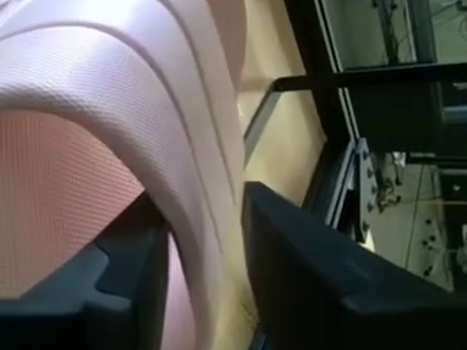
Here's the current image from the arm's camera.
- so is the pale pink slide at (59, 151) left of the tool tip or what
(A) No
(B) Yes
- B
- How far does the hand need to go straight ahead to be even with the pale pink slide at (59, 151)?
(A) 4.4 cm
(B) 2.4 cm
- A
